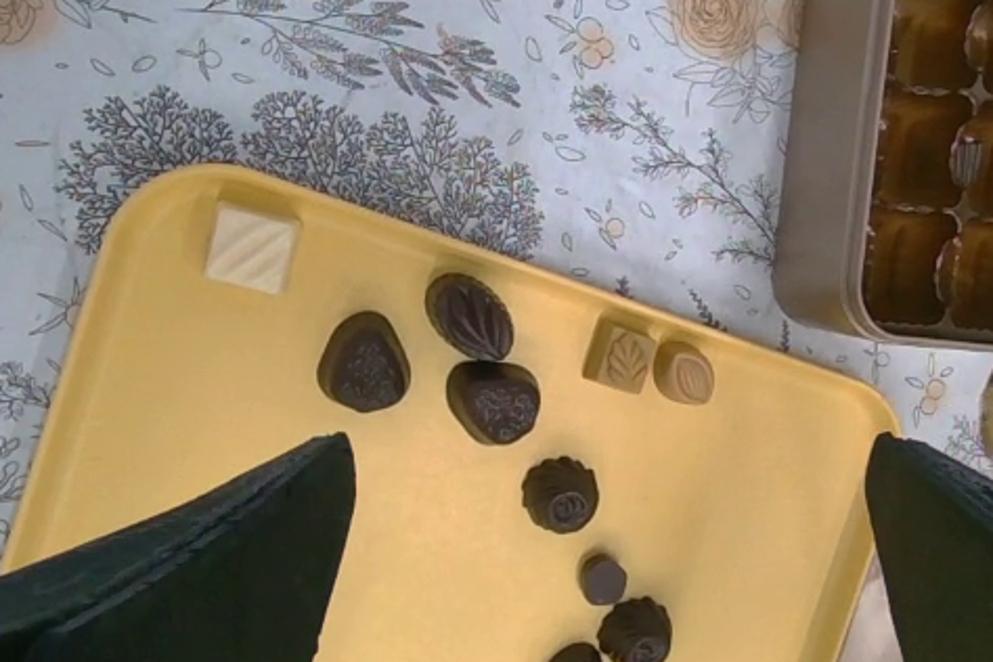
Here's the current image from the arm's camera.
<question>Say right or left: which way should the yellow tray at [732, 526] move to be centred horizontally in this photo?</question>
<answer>left</answer>
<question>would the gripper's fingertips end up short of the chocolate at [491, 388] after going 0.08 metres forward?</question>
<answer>yes</answer>
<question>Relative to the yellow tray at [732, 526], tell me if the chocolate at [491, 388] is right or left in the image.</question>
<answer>left</answer>
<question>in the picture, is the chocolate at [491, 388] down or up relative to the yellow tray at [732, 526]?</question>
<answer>up</answer>
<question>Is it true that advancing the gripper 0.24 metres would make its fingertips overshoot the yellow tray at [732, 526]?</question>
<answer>yes</answer>
